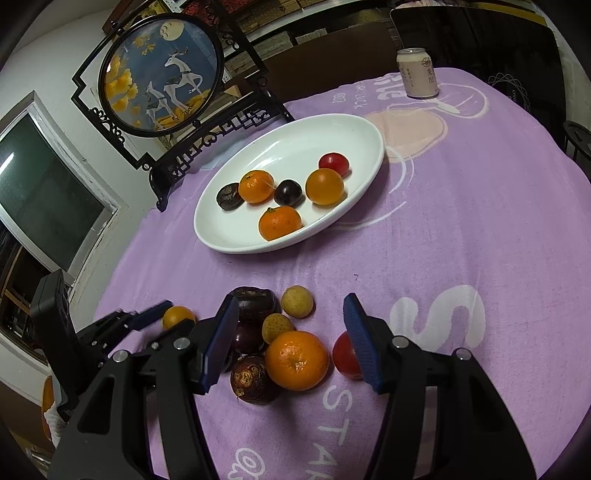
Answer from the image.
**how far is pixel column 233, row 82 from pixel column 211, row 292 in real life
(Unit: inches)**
approximately 47.4 in

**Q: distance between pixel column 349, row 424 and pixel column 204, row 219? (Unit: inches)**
approximately 10.9 in

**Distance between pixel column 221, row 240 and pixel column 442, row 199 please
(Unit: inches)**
approximately 9.2 in

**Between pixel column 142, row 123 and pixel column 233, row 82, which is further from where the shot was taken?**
pixel column 233, row 82

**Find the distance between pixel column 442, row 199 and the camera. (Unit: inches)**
approximately 6.6 in

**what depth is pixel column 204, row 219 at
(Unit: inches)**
approximately 11.2 in

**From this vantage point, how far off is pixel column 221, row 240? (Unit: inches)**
approximately 10.0 in

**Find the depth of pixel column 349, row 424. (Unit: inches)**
approximately 4.1 in

